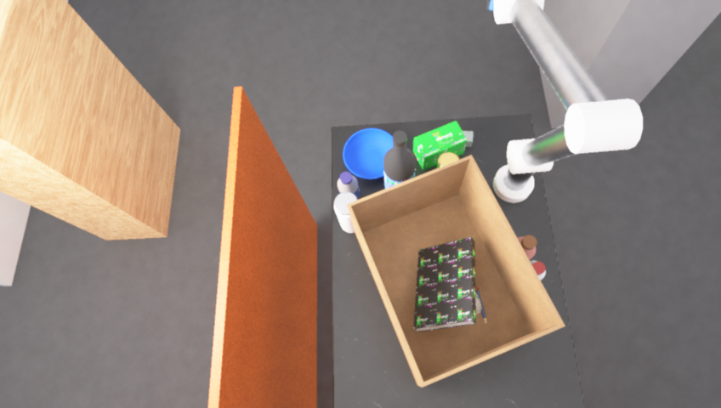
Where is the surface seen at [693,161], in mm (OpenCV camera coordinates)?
(1586, -201, 2180)

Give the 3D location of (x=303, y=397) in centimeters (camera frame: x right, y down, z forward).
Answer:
(-20.9, 71.5, 169.0)

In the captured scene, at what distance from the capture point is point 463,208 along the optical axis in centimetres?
120.6

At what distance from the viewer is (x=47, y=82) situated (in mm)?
1506

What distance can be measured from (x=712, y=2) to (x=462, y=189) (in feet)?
3.855

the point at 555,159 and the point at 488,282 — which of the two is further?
the point at 488,282

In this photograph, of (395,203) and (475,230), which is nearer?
(395,203)

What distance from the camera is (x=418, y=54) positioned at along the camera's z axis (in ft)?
8.261

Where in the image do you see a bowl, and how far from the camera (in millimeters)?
(367, 153), 1284 millimeters

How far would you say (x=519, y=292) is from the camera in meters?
1.042

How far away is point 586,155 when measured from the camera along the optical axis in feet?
7.327

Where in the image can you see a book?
(445, 286)

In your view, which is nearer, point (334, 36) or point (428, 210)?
point (428, 210)

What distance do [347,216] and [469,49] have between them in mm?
1780

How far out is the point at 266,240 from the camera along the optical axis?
51.19 inches

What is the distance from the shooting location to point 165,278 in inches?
85.93

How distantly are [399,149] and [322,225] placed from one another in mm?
1280

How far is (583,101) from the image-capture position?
71.1 centimetres

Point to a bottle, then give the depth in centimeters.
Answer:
[349,184], 113.4 centimeters

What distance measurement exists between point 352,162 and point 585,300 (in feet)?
4.438
